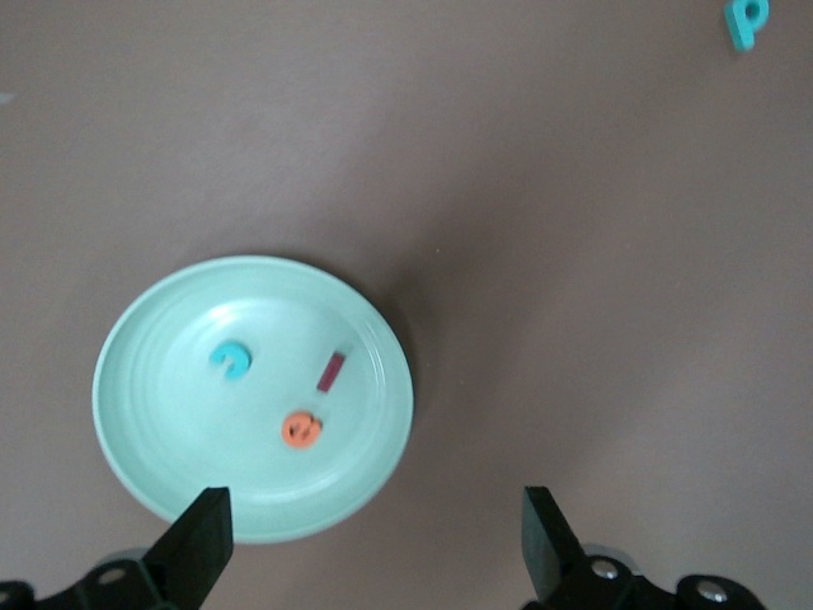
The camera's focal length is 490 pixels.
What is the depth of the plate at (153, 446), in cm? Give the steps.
True span ~ 19.8 cm
Opposite edges: (100, 350), (405, 444)
Apparent span = sqrt((405 - 100)**2 + (444 - 350)**2) = 319 px
Depth = focal length * true span / apparent span = 490 * 19.8 / 319 = 30.4 cm
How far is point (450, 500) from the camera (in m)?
0.381
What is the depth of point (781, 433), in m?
0.413
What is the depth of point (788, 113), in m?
0.348
